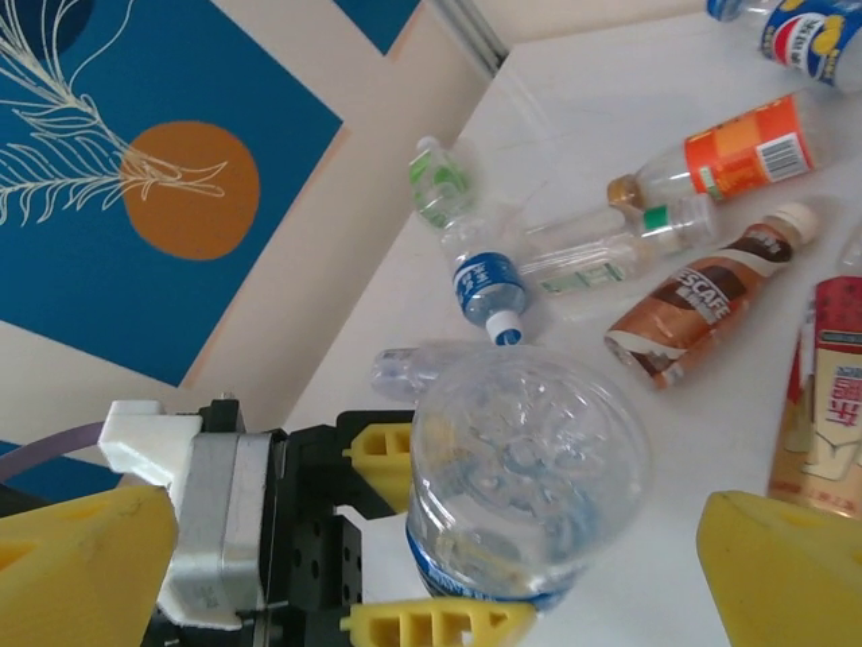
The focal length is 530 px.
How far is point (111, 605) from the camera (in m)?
0.078
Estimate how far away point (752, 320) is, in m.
0.383
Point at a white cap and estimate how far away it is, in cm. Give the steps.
Pixel: (795, 214)
Endpoints: (783, 204), (816, 234)
Span in pixels = sqrt((816 - 783)^2 + (234 - 204)^2) = 45 px
Real span ≈ 3.0 cm
Depth = focal length * real span / span in pixels = 530 * 3.0 / 45 = 35.3 cm
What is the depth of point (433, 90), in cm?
77.8
